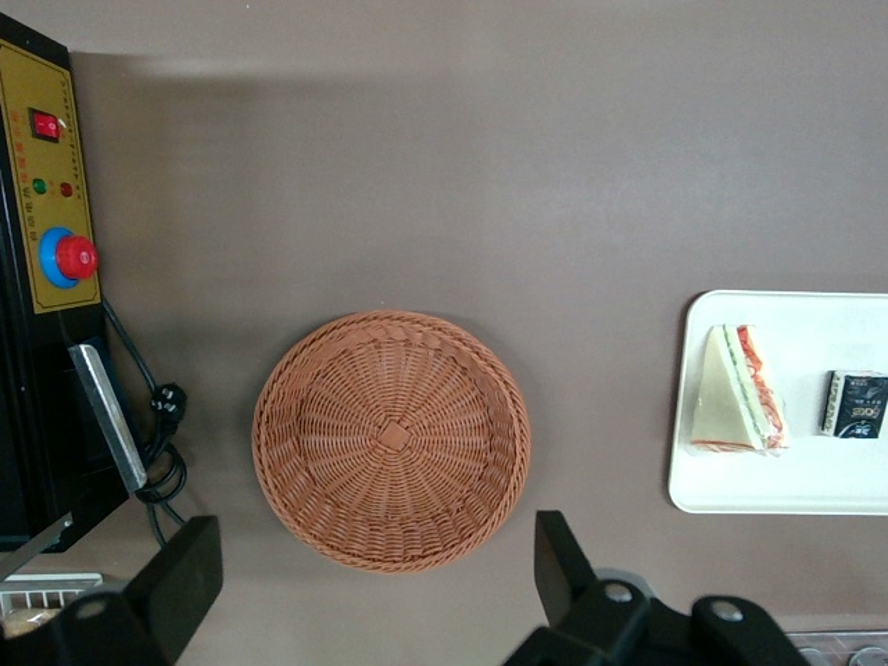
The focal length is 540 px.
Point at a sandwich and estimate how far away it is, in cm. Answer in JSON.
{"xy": [738, 412], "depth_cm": 53.7}
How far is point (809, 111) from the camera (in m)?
0.56
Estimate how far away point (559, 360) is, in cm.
60.9
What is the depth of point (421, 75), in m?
0.55
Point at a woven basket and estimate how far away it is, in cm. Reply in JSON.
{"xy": [393, 430], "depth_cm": 60.5}
